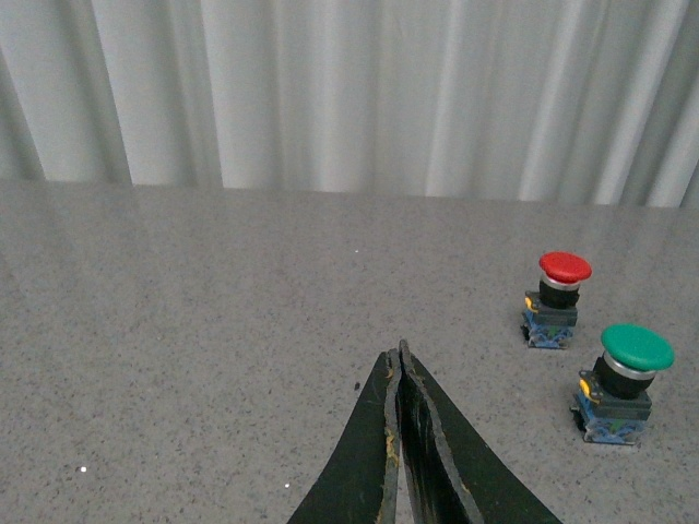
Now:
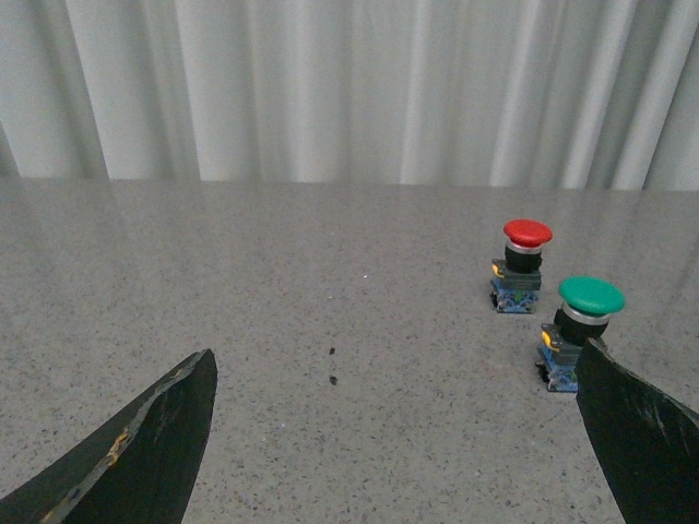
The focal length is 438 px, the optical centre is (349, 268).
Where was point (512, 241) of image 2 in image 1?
[548, 276]
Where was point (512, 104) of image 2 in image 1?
[546, 116]
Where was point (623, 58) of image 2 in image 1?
[667, 69]
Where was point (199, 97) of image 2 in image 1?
[223, 105]
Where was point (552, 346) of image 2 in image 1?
[591, 397]
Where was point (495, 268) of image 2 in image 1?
[528, 301]
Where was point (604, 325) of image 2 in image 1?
[649, 380]
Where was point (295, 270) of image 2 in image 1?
[319, 291]
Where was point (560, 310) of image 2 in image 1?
[601, 359]
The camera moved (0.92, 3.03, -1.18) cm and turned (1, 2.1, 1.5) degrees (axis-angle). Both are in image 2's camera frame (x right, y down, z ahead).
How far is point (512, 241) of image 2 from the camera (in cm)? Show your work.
In image 1: (548, 276)
Lens distortion: small
Corrected for the turn = (548, 276) rotated by (-1, -2.1, -1.5) degrees = (529, 279)
Disparity in y = 279 − 241 = 38 px
Pixels from centre = 279 − 268 = 11 px
Depth = (focal length × move down − pixels from centre × move ahead) ÷ disparity = (438 × 3.03 − 11 × (-1.18)) ÷ 38 = (1327.14 − (-12.98)) ÷ 38 = 1340.12 ÷ 38 = 35.3 cm
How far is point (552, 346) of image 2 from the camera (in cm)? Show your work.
In image 1: (591, 397)
Lens distortion: small
Corrected for the turn = (591, 397) rotated by (-1, -2.1, -1.5) degrees = (575, 397)
Disparity in y = 397 − 346 = 51 px
Pixels from centre = 397 − 268 = 129 px
Depth = (focal length × move down − pixels from centre × move ahead) ÷ disparity = (438 × 3.03 − 129 × (-1.18)) ÷ 51 = (1327.14 − (-152.22)) ÷ 51 = 1479.36 ÷ 51 = 29.0 cm
